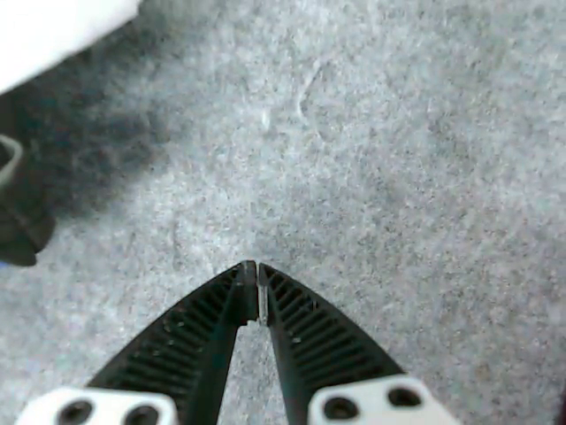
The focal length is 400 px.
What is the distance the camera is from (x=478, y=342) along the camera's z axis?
0.472 ft

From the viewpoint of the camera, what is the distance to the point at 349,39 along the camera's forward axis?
13.5cm

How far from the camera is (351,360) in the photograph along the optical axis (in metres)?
0.085

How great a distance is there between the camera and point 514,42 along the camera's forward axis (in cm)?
13.7

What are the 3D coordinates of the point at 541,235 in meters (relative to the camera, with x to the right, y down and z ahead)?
(0.095, 0.010, 0.142)

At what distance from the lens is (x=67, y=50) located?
9.1cm

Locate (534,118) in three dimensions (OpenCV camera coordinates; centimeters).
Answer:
(9.0, -3.1, 13.9)

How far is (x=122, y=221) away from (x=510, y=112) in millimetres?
137

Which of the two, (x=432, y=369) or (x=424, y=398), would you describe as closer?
(x=424, y=398)

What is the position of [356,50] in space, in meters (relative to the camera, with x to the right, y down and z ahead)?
(0.028, -0.053, 0.135)

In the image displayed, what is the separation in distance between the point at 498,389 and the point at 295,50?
139 mm

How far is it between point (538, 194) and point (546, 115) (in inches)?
1.07

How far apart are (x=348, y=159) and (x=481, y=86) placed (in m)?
0.052

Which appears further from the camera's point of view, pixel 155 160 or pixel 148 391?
pixel 155 160

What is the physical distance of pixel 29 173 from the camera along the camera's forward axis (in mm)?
90

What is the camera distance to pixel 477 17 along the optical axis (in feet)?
0.447

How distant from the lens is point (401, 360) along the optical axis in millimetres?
143

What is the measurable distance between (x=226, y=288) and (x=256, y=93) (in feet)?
0.212

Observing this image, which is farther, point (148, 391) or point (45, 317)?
point (45, 317)

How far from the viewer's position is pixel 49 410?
0.231 ft

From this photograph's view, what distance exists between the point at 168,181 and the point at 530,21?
0.134 m
